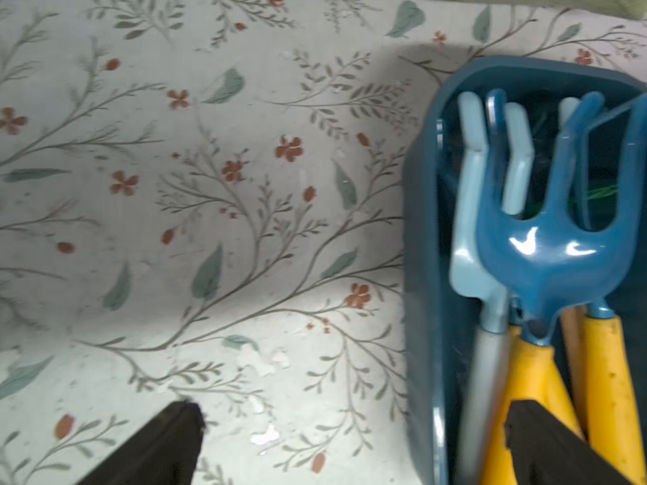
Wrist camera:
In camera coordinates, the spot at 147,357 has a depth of eight inches.
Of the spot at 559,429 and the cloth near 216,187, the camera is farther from the cloth near 216,187.
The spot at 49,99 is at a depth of eight inches.
